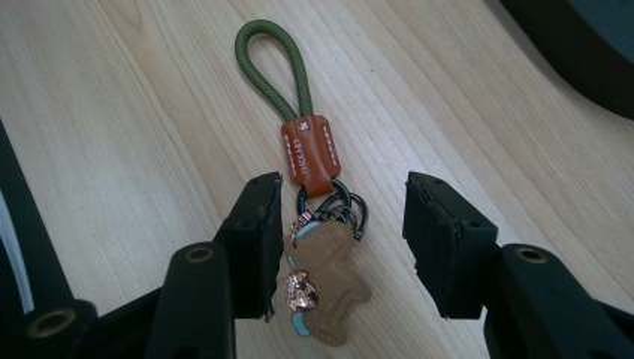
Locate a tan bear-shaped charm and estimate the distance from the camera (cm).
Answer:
(325, 292), 15.3 cm

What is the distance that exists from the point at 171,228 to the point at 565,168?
0.666 feet

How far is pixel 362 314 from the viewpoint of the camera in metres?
0.156

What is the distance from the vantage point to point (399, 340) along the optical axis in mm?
153

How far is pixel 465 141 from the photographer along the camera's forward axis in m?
0.166

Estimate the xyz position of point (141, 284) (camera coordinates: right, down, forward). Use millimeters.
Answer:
(-91, 55, 168)

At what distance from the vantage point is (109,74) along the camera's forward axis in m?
0.191

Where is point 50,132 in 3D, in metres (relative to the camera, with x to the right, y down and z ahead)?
(-0.155, -0.027, 0.188)

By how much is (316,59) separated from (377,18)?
4.2 cm

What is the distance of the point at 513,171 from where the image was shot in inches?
6.35

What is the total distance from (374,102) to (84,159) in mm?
165

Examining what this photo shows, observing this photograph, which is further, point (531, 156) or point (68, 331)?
point (531, 156)

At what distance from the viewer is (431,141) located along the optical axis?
168 millimetres

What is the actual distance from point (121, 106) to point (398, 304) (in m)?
0.185

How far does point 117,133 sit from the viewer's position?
18.4 cm

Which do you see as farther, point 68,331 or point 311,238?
point 311,238

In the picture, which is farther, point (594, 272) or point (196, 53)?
point (196, 53)

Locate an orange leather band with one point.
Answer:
(311, 150)

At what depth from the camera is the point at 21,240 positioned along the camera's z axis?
0.574 feet
